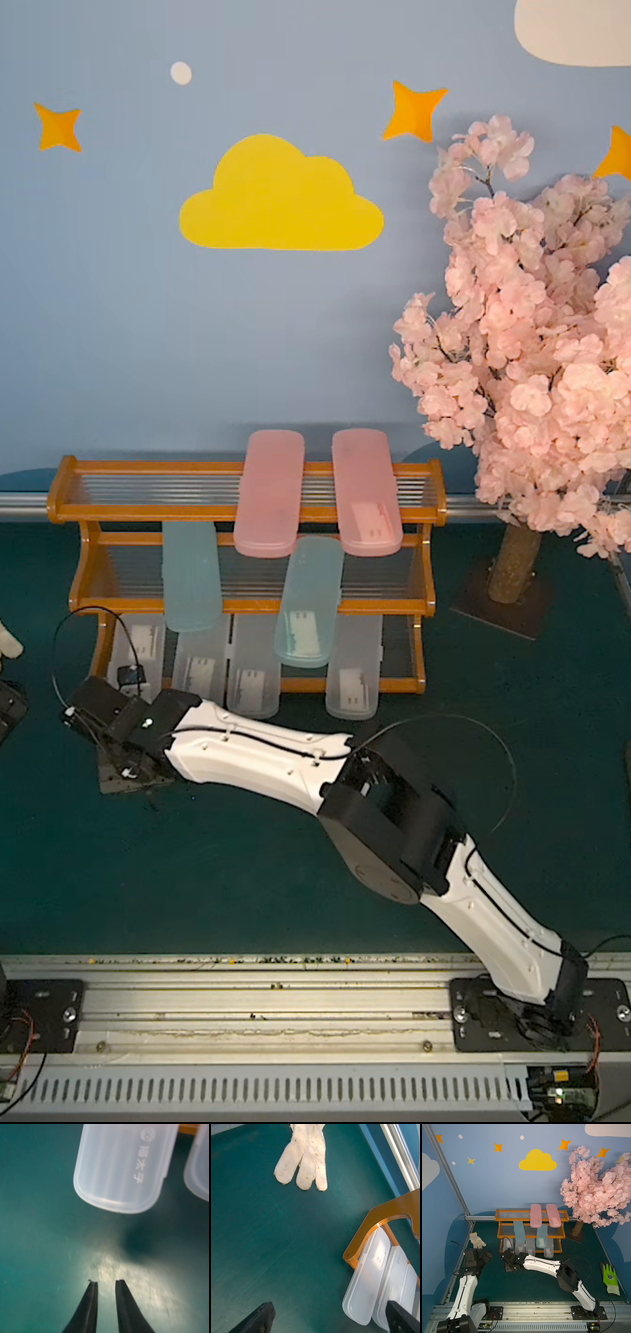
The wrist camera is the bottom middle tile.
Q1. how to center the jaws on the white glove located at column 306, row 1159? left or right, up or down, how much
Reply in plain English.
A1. Move 4.7 cm left and 11.0 cm up to align with the white glove located at column 306, row 1159.

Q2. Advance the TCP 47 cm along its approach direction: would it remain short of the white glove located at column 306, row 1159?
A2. nope

